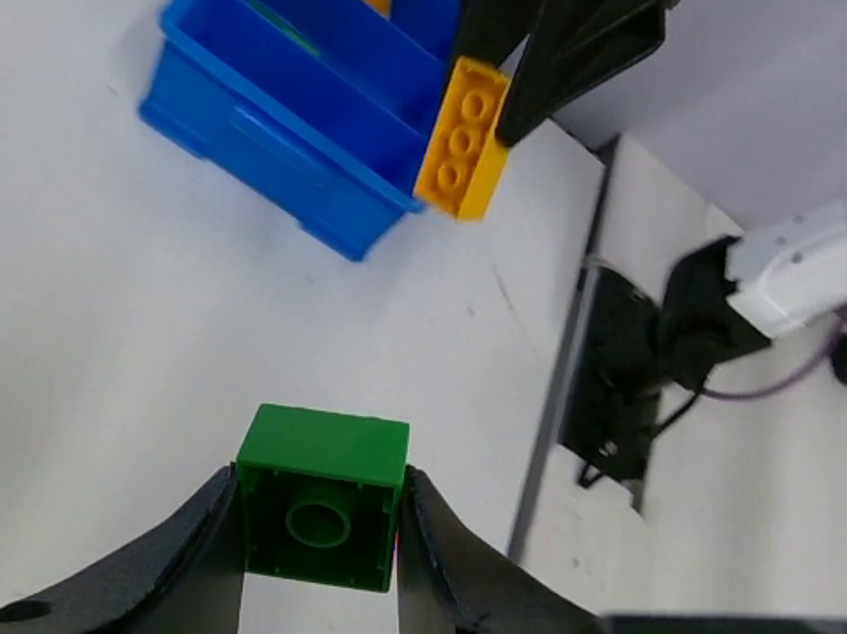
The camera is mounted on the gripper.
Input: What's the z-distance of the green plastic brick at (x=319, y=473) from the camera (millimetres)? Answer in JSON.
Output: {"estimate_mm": 128}
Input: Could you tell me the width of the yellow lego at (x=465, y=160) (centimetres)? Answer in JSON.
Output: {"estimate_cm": 3.7}
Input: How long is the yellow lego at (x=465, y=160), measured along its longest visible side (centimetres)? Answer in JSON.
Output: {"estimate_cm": 6.6}
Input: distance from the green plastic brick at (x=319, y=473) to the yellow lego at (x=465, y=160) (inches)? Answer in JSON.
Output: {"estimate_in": 9.4}
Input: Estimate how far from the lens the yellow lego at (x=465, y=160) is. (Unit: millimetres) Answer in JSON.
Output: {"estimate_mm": 323}
